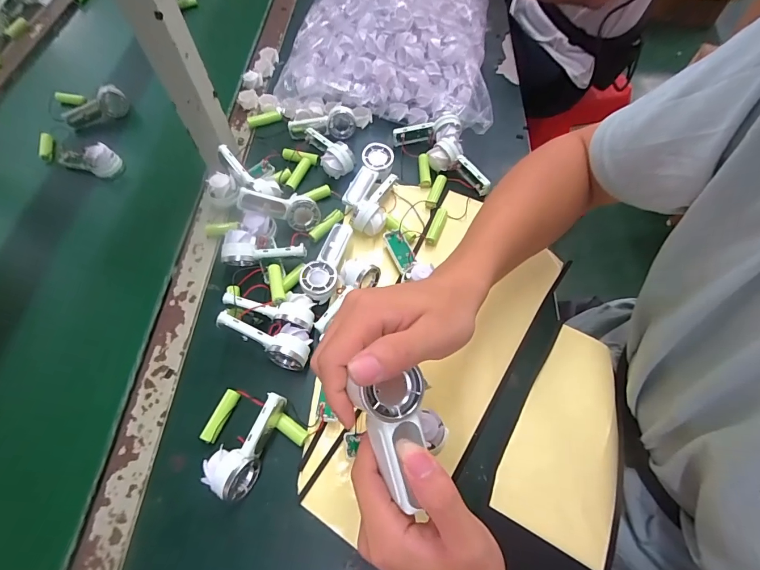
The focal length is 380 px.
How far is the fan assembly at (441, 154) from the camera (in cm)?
50.5
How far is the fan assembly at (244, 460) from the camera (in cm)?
34.4
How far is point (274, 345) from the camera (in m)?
0.36
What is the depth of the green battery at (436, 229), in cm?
47.0
